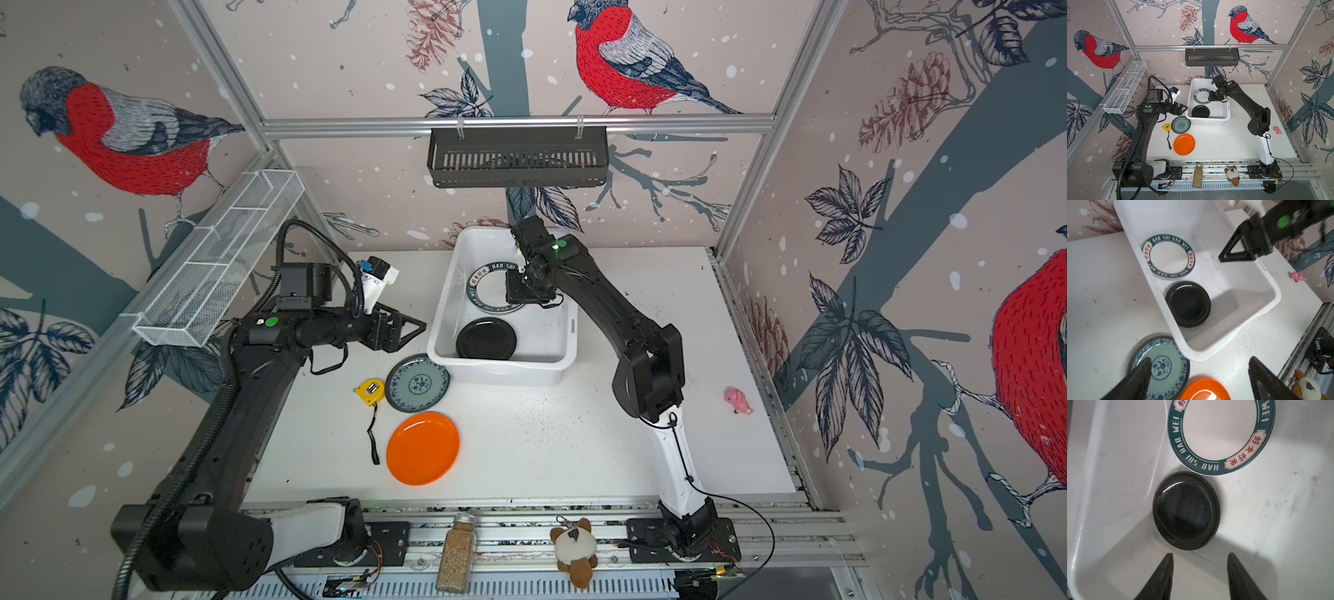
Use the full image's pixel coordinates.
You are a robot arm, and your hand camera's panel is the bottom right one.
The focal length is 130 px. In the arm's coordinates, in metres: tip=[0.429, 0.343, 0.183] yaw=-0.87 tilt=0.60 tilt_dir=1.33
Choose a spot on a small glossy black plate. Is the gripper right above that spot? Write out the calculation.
Small glossy black plate: pixel (1186, 511)
Where the gripper would land: (1230, 515)
Gap right in the picture ≈ -0.088 m
Gap up in the picture ≈ 0.004 m
Picture right, in the arm's axes = (cos(yaw), sin(yaw)) = (cos(-0.87), sin(-0.87)) = (0.645, -0.764)
Picture up, in the arm's axes = (-sin(yaw), cos(yaw)) = (0.764, 0.645)
Move = gap right × picture right + gap up × picture up = -0.088 × (0.645, -0.764) + 0.004 × (0.764, 0.645) = (-0.054, 0.070) m
New position = tip + move = (0.429, 0.343) + (-0.054, 0.070) = (0.375, 0.413) m
Distance to move = √((-0.054)² + 0.070²) = 0.088 m
Lined up (within 0.02 m)? 0.088 ≥ 0.02, so no
